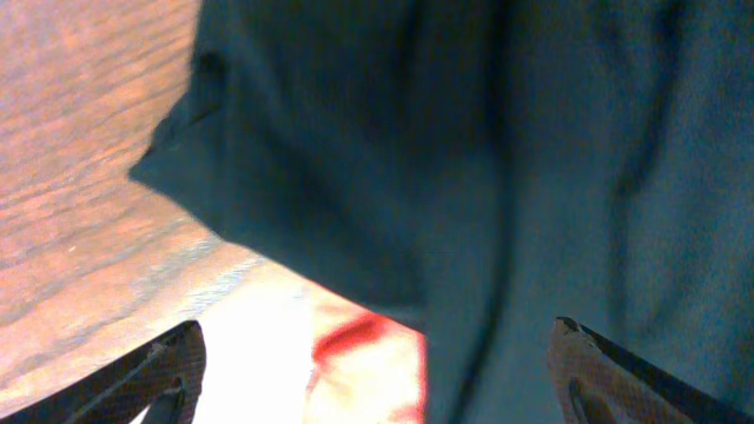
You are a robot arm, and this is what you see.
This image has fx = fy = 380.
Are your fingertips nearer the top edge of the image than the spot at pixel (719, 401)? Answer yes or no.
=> Yes
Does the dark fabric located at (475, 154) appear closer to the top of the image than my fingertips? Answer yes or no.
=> Yes
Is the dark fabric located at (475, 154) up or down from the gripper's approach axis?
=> Up
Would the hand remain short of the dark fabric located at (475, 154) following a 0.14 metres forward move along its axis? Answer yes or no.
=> No
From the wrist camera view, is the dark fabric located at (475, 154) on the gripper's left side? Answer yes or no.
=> No
